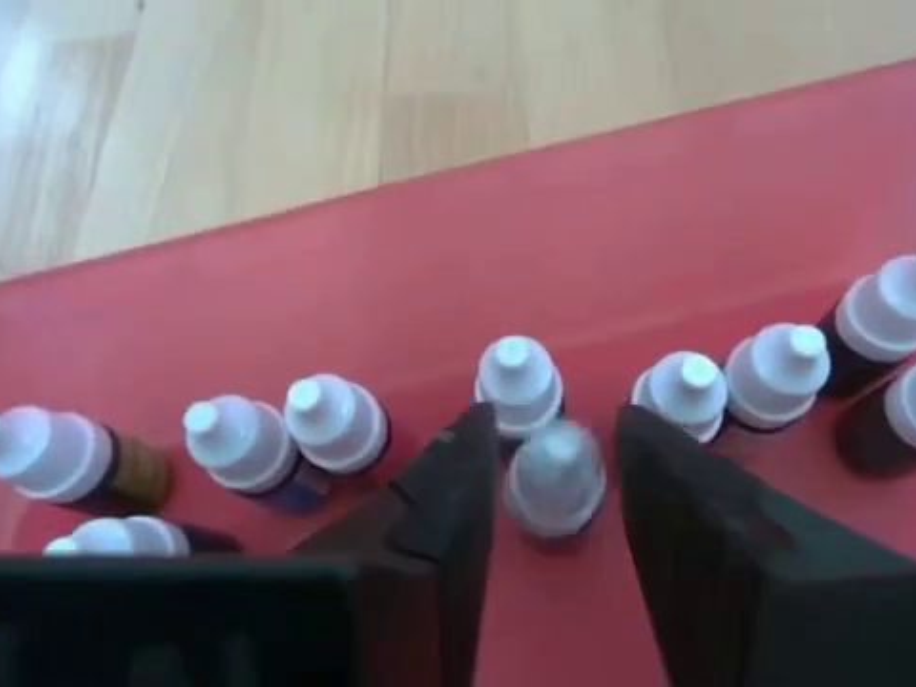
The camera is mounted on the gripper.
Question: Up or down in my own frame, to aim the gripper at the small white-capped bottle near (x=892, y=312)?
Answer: up

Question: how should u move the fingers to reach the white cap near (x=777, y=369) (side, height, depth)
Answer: right: 4 cm / up: 1 cm / forward: 1 cm

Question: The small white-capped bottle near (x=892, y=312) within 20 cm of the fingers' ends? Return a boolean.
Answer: true

